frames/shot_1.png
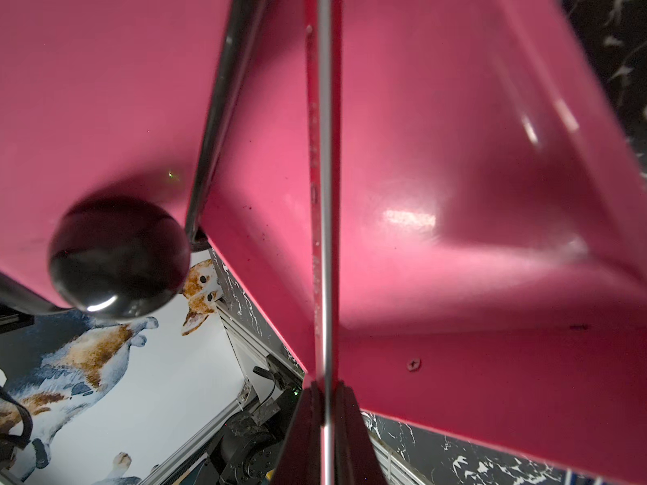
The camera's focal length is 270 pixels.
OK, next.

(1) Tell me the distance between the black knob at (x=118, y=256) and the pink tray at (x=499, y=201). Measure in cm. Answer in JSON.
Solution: {"value_cm": 10.9}
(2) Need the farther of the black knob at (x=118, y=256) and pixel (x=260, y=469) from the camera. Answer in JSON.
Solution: {"value": "pixel (x=260, y=469)"}
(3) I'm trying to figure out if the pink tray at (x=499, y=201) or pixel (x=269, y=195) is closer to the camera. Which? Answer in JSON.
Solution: {"value": "pink tray at (x=499, y=201)"}
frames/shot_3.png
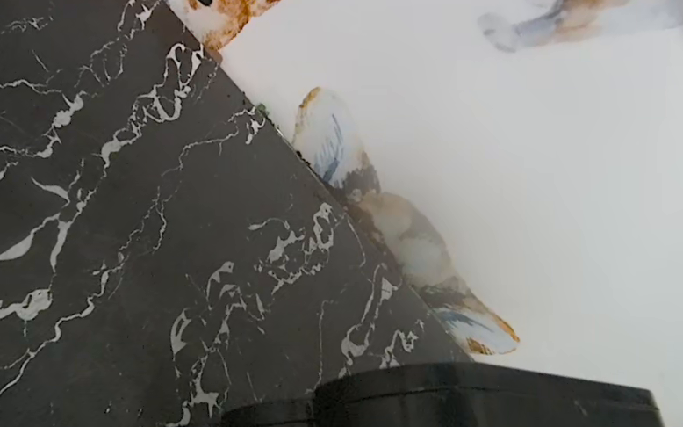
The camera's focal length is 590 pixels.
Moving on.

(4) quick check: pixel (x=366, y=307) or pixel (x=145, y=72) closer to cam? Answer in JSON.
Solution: {"value": "pixel (x=145, y=72)"}
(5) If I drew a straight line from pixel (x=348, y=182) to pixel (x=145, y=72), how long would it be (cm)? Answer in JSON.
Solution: {"value_cm": 19.9}
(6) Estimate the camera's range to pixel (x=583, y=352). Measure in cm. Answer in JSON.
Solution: {"value_cm": 55.2}
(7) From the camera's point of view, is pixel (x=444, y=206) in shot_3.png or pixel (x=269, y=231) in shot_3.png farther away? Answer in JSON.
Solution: {"value": "pixel (x=444, y=206) in shot_3.png"}
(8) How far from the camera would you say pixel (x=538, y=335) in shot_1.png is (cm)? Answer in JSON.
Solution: {"value_cm": 9.8}
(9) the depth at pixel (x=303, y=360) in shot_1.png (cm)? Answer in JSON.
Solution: {"value_cm": 17.5}
